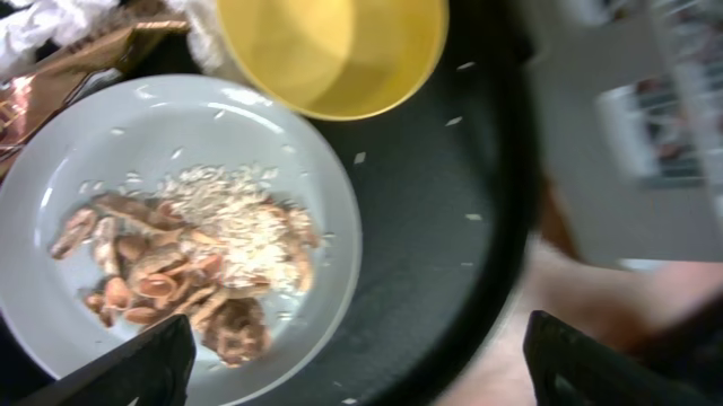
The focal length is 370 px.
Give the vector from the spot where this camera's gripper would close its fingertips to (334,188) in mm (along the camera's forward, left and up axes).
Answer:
(134, 16, 43)

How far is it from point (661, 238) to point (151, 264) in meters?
0.302

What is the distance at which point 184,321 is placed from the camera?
92 mm

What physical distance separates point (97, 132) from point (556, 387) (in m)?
0.237

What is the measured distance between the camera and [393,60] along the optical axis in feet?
0.771

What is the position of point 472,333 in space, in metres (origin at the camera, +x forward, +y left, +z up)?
(0.254, -0.076, -0.090)

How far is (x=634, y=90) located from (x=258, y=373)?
0.272m

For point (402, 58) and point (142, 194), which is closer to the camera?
point (142, 194)

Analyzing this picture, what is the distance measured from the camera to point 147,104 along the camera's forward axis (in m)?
0.203

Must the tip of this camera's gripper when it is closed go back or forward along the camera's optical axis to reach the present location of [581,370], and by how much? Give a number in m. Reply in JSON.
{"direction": "back", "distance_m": 0.023}

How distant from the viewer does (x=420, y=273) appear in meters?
0.251

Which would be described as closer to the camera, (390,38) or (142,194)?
(142,194)

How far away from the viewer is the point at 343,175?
22.3 centimetres

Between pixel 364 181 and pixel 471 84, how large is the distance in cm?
10.2

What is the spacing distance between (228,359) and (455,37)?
0.811 feet

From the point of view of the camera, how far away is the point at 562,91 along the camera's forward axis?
24.9cm

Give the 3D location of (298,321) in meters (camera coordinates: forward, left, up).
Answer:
(0.231, 0.040, -0.075)

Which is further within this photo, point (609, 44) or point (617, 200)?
point (617, 200)

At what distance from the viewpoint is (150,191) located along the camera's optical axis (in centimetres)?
21.3

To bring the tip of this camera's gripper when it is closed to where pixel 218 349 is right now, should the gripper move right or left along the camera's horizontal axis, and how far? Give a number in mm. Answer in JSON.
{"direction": "left", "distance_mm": 76}

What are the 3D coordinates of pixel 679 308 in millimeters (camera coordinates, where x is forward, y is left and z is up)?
(297, -259, -86)

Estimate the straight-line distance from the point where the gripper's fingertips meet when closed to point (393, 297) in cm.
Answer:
15.7

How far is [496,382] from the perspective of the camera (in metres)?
0.267

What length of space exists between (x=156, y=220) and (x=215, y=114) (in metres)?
0.070

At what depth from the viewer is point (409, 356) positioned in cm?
25.1
